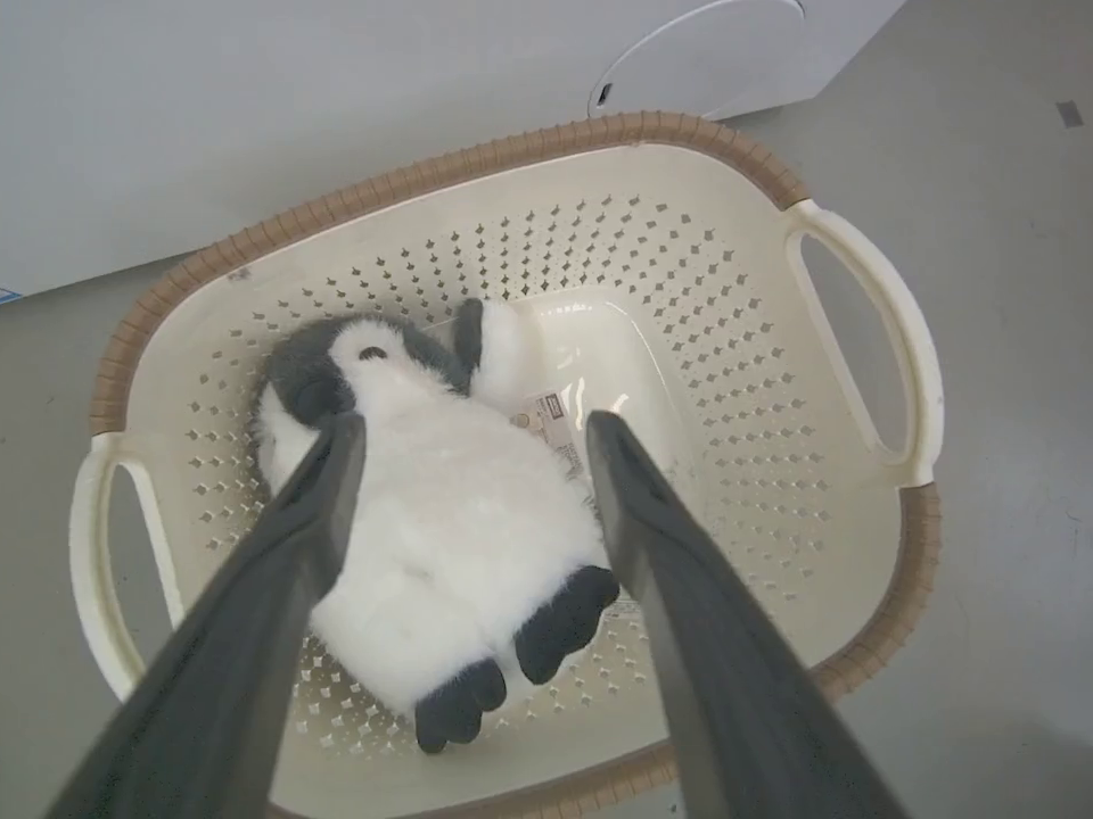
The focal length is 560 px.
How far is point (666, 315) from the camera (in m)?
0.317
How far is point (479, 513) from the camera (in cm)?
23.1
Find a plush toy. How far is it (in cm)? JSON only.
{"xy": [471, 595], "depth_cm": 22.5}
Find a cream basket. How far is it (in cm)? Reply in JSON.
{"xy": [627, 220], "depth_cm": 27.1}
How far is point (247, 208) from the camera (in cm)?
31.2
